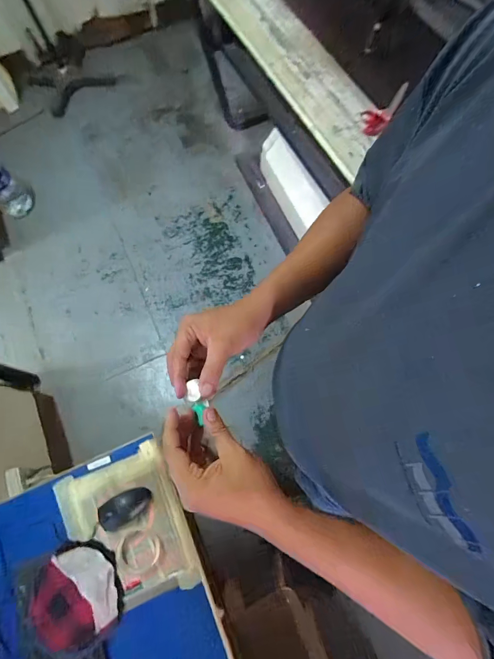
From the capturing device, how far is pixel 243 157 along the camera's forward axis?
206.3 cm

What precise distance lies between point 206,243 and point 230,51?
90.5 cm

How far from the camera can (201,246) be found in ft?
6.215

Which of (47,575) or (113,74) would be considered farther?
(113,74)

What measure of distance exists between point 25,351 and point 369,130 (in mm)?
1737

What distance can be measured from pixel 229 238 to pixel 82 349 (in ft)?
3.277

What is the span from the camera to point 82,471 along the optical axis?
2.473ft

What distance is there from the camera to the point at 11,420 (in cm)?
127.5

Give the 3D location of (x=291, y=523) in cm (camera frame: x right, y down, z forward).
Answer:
(4.6, 20.1, 34.0)

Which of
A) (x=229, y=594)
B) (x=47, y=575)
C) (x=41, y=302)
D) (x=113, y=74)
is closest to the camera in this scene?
(x=47, y=575)

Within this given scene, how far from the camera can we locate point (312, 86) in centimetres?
101.1

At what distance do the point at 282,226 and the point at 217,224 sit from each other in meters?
0.390

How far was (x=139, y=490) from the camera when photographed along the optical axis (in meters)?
0.715

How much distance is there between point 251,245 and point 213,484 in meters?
1.666

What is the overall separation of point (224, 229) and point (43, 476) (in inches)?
58.19

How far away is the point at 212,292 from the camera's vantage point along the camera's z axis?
179.0 cm

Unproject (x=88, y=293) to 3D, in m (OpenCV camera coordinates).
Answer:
(-0.882, -0.198, 1.832)

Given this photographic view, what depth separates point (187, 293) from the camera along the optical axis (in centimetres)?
178.1

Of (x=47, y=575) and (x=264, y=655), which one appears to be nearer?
(x=47, y=575)

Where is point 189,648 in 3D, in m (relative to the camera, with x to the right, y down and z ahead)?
(-0.156, 0.862, 0.888)

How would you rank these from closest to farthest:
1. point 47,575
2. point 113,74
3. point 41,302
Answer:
point 47,575 < point 41,302 < point 113,74

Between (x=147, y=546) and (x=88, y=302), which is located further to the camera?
(x=88, y=302)

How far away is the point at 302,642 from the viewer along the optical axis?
0.942 meters
